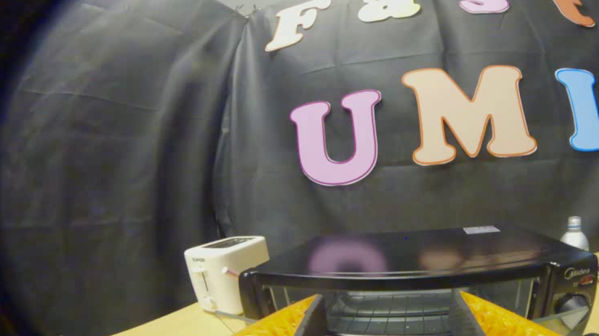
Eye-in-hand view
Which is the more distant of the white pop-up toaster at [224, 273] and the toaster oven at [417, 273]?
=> The white pop-up toaster.
